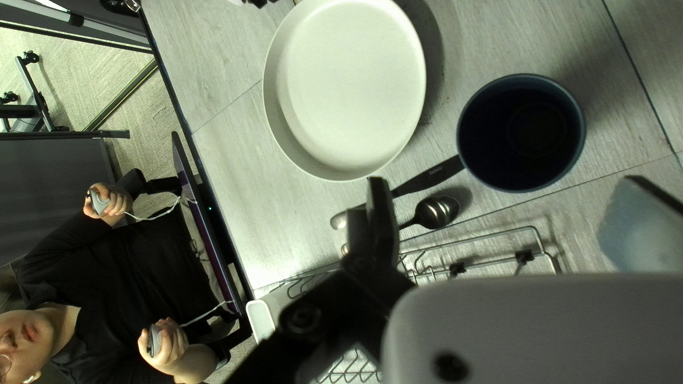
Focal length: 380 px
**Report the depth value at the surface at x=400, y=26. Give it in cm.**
46.1 cm

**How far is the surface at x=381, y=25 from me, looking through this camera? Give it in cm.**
47.7 cm

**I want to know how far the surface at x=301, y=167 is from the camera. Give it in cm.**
55.1 cm

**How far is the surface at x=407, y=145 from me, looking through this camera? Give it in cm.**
48.8 cm

